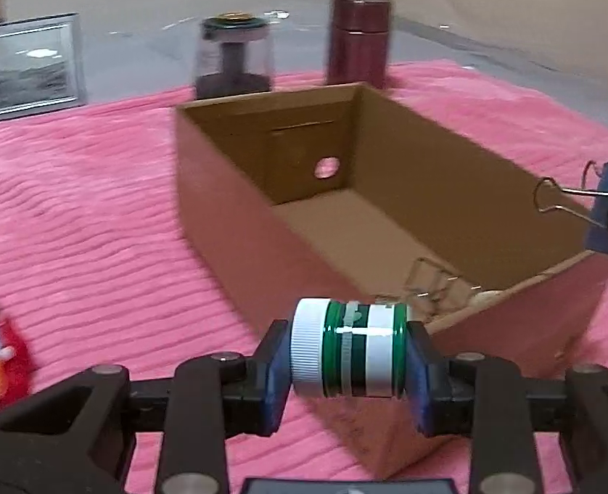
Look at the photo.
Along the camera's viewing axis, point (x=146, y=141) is 73 centimeters out.
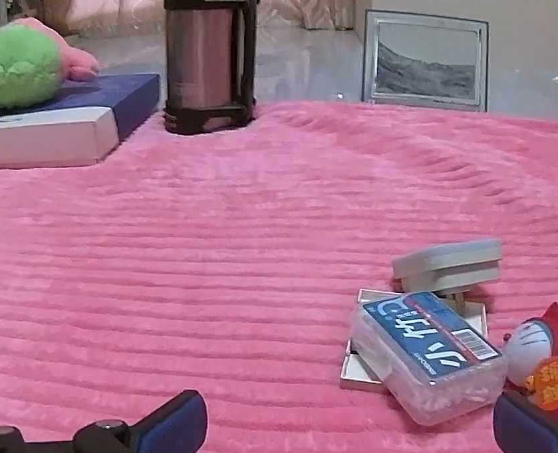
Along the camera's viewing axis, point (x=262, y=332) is 31 centimeters out.
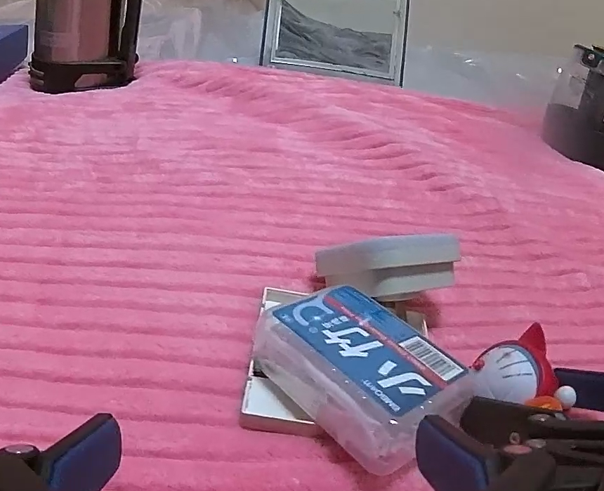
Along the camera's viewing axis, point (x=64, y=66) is 53 centimeters out.
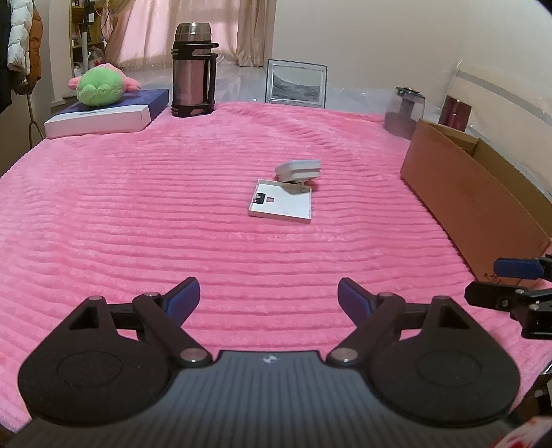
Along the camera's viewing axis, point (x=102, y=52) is 151 centimeters out.
